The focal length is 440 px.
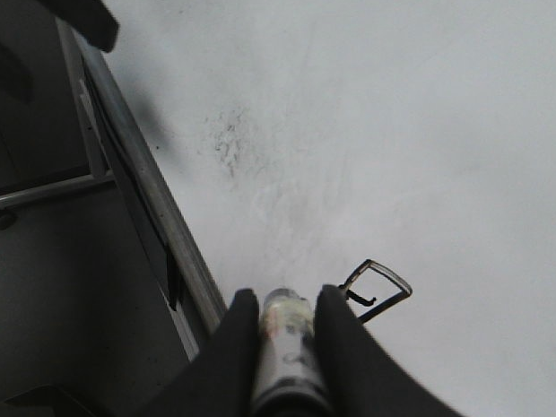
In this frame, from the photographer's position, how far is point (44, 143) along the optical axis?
3.756 feet

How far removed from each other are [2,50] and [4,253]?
1.248 metres

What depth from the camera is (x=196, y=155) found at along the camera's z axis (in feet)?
1.122

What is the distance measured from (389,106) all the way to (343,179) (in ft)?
0.169

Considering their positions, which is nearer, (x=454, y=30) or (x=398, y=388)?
(x=398, y=388)

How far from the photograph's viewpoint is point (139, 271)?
125.0 centimetres

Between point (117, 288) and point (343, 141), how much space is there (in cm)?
108.9

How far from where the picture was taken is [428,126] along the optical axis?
0.810ft

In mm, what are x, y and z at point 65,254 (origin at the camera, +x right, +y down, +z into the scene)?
(-595, 127, 1245)

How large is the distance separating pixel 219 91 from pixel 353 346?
0.288 metres

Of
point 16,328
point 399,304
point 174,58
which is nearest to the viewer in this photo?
point 399,304

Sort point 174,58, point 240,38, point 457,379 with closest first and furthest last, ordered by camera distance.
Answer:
point 457,379
point 240,38
point 174,58

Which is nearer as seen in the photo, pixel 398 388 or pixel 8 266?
pixel 398 388

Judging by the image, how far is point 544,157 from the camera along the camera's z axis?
0.698 feet

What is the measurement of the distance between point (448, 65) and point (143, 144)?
0.815 ft

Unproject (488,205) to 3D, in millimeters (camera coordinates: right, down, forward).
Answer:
(107, -1, 224)

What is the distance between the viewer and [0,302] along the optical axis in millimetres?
1154

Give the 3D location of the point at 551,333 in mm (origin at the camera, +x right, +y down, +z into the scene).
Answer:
(125, 57, 202)

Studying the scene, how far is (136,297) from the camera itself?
1.212 m

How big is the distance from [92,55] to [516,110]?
1.244 ft

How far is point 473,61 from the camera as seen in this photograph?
23.8cm

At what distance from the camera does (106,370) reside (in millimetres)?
1101

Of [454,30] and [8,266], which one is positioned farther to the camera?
[8,266]
